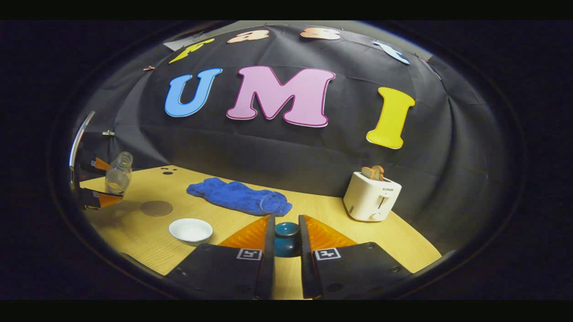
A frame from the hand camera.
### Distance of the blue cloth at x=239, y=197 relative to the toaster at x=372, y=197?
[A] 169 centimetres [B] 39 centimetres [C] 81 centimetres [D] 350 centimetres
[B] 39 centimetres

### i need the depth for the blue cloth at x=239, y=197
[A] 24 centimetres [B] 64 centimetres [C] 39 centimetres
[C] 39 centimetres

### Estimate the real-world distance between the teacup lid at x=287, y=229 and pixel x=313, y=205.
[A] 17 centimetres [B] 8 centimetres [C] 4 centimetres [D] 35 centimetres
[D] 35 centimetres

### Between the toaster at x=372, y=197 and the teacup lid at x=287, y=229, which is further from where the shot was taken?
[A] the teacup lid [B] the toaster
[B] the toaster

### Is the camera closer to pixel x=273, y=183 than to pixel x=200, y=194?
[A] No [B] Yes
[A] No

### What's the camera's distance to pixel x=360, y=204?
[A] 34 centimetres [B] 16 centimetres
[A] 34 centimetres

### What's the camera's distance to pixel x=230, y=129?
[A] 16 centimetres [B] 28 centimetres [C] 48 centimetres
[C] 48 centimetres

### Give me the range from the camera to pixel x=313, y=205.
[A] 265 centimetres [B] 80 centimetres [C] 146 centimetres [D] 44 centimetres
[D] 44 centimetres

